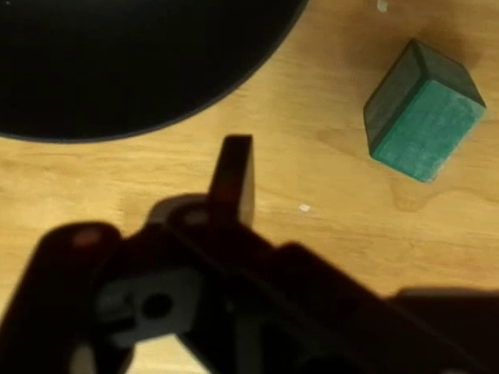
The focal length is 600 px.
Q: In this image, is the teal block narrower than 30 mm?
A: No.
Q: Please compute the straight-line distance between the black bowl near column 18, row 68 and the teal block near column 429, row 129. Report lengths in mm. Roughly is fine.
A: 148 mm.
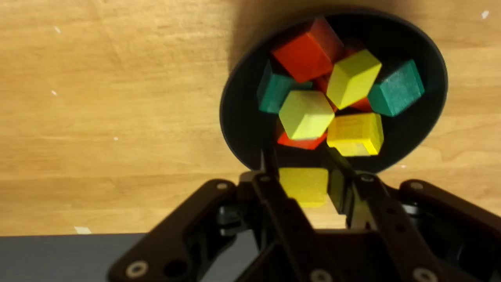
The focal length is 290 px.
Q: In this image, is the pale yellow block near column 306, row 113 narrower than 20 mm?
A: No.
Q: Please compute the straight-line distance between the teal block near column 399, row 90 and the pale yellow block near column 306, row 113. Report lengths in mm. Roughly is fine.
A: 74 mm.
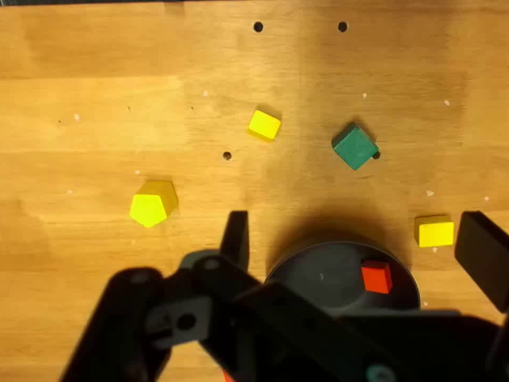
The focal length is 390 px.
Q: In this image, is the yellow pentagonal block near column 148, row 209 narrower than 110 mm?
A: Yes.
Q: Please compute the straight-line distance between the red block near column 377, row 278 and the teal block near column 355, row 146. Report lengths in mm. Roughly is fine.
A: 158 mm.
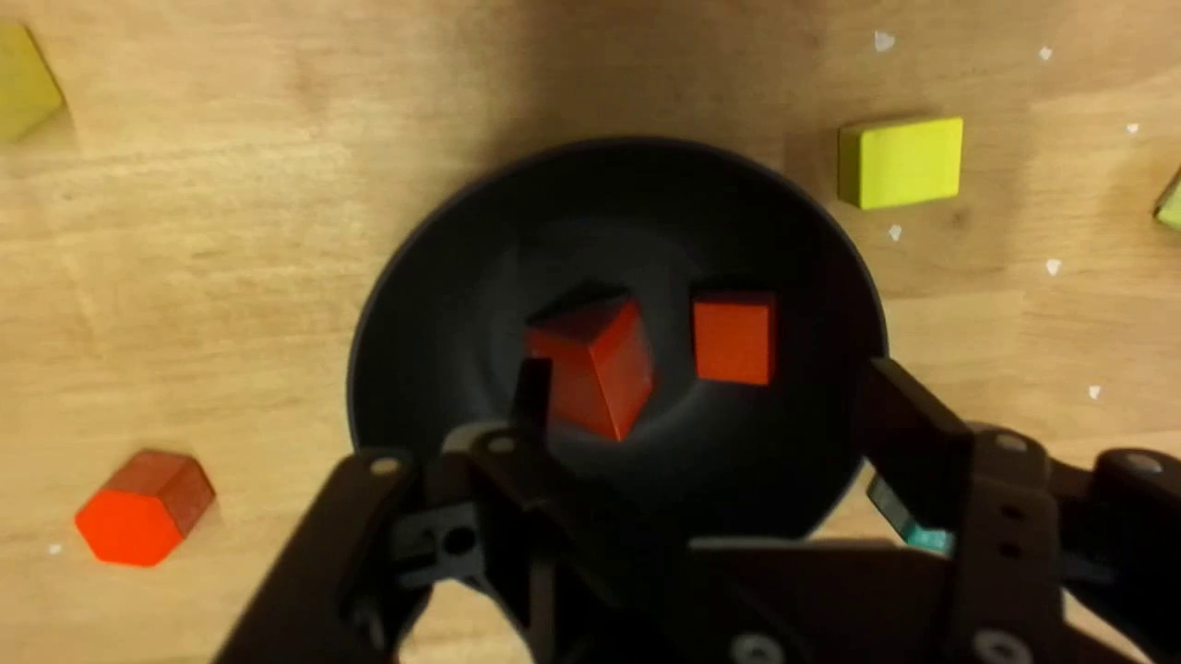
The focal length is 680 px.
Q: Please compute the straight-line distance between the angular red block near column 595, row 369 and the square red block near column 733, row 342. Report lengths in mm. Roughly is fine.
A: 57 mm.
